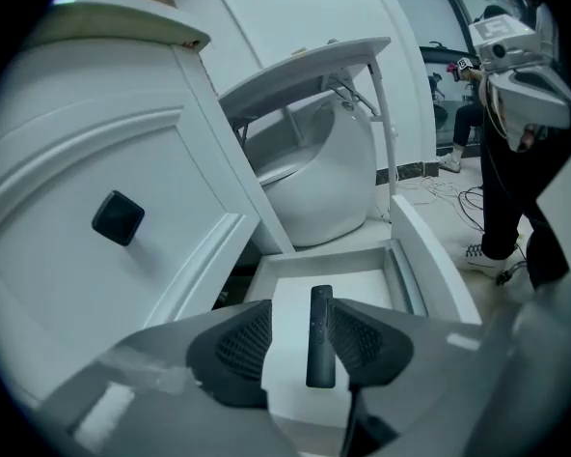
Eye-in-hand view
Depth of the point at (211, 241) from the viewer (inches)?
5.7 in.
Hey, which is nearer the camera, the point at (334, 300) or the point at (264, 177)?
The point at (334, 300).
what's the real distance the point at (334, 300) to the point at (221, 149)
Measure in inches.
8.6 in.
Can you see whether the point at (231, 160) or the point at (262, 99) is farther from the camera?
The point at (262, 99).
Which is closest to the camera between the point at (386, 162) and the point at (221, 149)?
The point at (221, 149).
